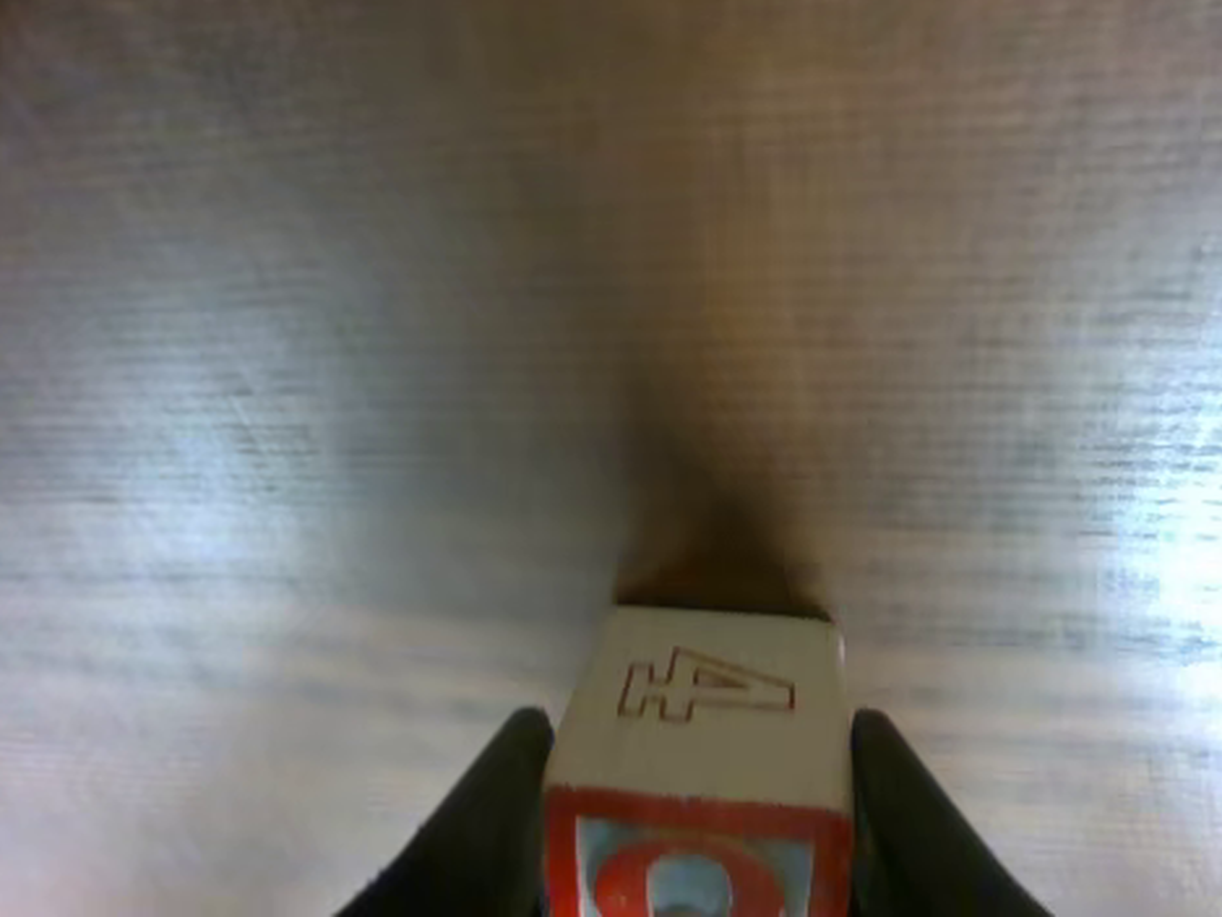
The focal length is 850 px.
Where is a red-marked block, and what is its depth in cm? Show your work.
Position in the image: (696, 777)
Opposite edges: (551, 761), (848, 761)
Size in pixels = 848 - 551 = 297 px
True size ~ 2.7 cm
Depth = focal length * true size / size in pixels = 850 * 2.7 / 297 = 7.7 cm
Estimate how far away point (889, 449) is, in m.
0.090
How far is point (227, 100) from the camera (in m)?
0.079
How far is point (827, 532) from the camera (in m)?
0.097
